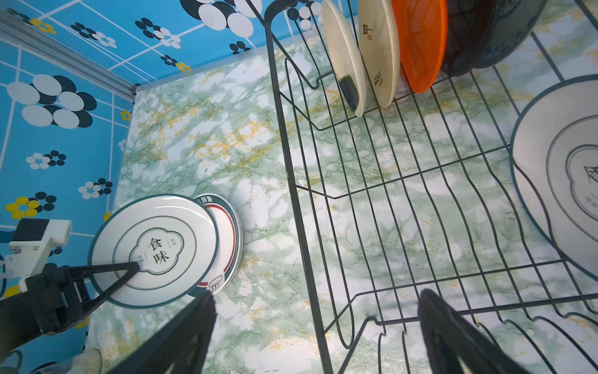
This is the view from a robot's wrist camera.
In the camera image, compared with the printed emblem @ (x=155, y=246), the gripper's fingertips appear lower.
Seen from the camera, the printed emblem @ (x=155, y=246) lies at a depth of 15.0 inches.
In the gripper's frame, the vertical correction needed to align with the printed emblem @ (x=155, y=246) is 7.0 inches down.
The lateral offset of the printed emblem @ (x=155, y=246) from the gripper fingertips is 11.3 inches left.
